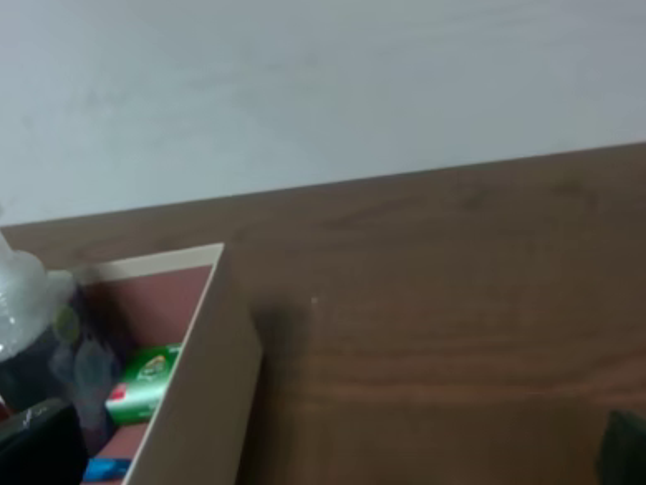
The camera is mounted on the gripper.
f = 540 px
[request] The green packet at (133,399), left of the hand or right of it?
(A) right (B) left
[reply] B
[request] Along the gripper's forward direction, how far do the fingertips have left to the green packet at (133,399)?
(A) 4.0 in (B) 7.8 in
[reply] B
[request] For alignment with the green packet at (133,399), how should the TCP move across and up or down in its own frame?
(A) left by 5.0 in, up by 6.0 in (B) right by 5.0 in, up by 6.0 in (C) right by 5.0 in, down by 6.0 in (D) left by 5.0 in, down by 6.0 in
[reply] D
